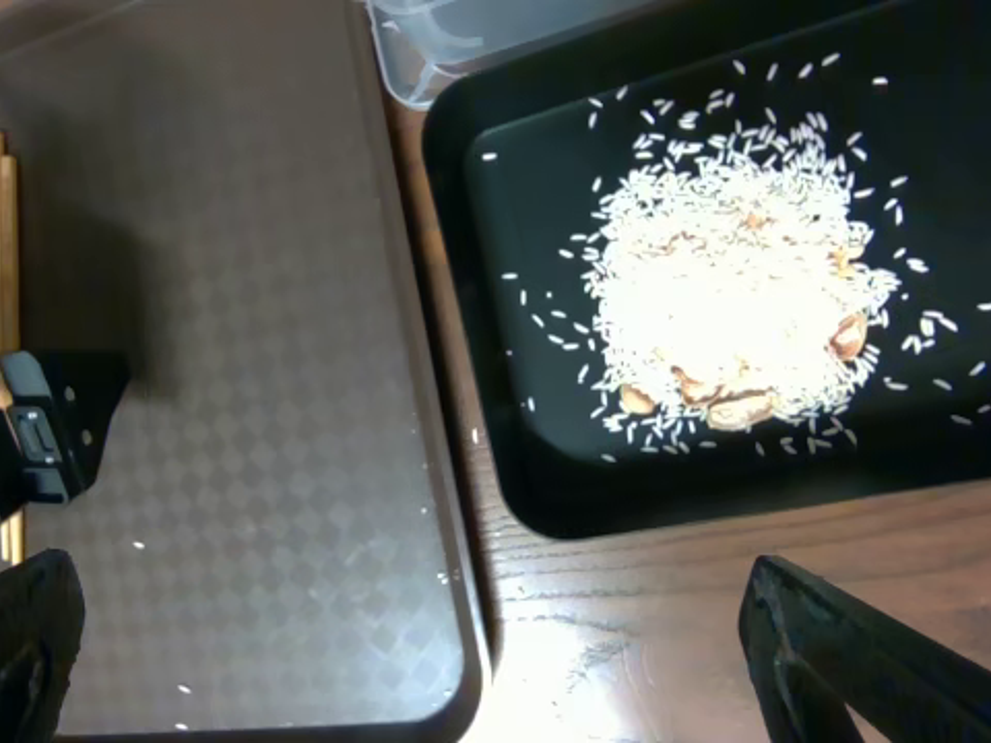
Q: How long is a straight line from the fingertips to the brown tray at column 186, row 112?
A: Close to 31.5 centimeters.
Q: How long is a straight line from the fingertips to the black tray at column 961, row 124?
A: Close to 28.9 centimeters.
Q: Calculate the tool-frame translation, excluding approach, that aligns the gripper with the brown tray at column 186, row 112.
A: Move the gripper 11.2 centimeters left and 4.9 centimeters up.
